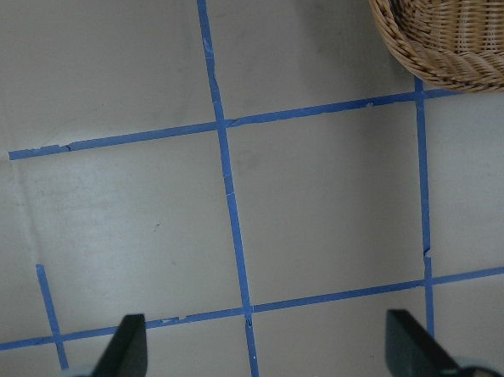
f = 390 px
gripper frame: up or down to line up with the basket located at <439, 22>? Up
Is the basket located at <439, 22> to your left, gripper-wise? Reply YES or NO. NO
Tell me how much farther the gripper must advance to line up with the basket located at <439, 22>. Roughly 0.299 m
